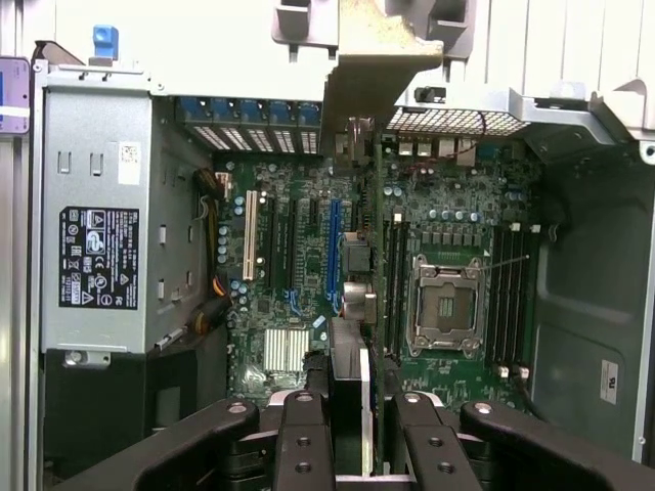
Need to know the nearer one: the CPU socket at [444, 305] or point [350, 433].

Point [350, 433]

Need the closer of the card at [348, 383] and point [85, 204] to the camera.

The card at [348, 383]

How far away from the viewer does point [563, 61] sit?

Around 41.7 cm

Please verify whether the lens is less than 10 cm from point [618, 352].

No

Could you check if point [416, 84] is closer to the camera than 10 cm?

No

